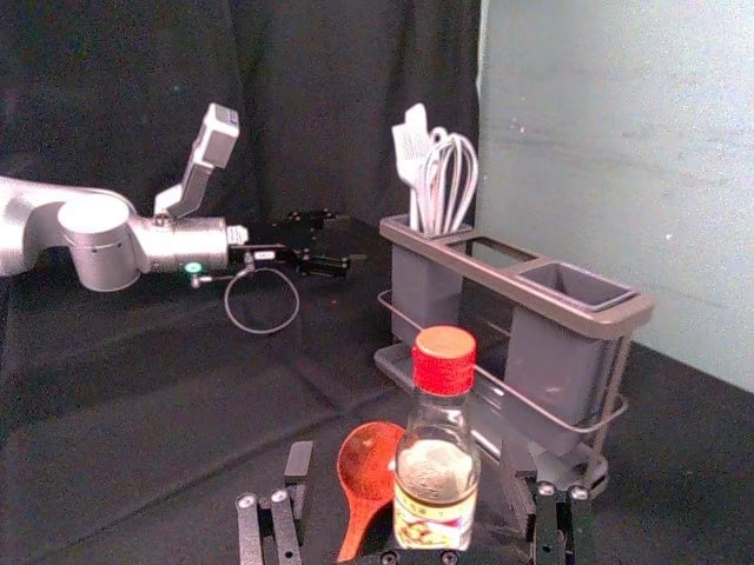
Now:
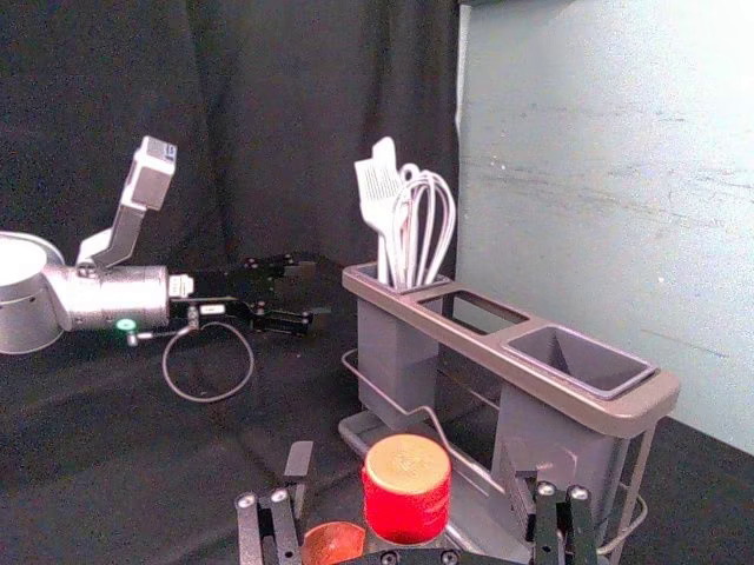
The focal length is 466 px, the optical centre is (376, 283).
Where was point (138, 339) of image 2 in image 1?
[200, 282]
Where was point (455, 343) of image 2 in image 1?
[476, 275]
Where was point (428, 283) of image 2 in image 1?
[453, 230]
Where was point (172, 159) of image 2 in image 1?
[236, 123]
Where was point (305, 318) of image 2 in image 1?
[345, 263]
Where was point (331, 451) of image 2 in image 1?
[369, 376]
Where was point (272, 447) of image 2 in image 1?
[318, 373]
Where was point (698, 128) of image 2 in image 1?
[709, 91]
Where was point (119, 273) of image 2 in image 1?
[187, 223]
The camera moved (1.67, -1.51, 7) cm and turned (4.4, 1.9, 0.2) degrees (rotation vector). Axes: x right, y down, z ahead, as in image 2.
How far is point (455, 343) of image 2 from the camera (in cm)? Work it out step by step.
Same point in image 1: (476, 275)
Lens distortion: small
Corrected for the turn = (476, 275) rotated by (-4.4, -1.9, -0.2) degrees = (460, 310)
Parallax in y = 310 − 343 = -33 px
Pixels from centre = 310 − 283 = 27 px
Depth = (focal length × move down − pixels from centre × move ahead) / parallax = (466 × (-1.51) − 27 × 7) / (-33) = (-703.66 − 189) / (-33) = -892.66 / (-33) = 27.1 cm
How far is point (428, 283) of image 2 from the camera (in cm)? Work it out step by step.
Same point in image 1: (453, 230)
Lens distortion: small
Corrected for the turn = (453, 230) rotated by (-4.4, -1.9, -0.2) degrees = (437, 266)
Parallax in y = 266 − 283 = -17 px
Pixels from centre = 266 − 283 = -17 px
Depth = (focal length × move down − pixels from centre × move ahead) / parallax = (466 × (-1.51) − (-17) × 7) / (-17) = (-703.66 − (-119)) / (-17) = -584.66 / (-17) = 34.4 cm
